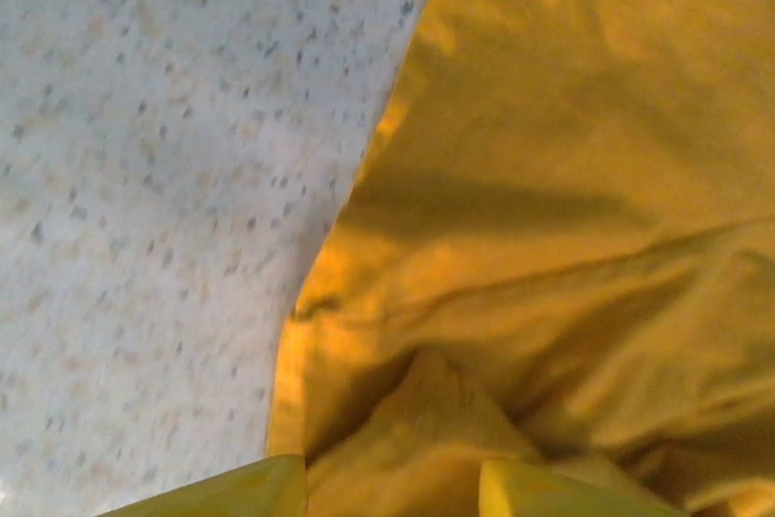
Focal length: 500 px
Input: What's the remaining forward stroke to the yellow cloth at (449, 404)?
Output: roughly 0.050 m
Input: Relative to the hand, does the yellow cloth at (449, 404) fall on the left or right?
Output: right
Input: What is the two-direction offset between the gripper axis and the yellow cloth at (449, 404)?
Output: right: 0.016 m / down: 0.021 m
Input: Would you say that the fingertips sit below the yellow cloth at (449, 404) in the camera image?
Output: yes
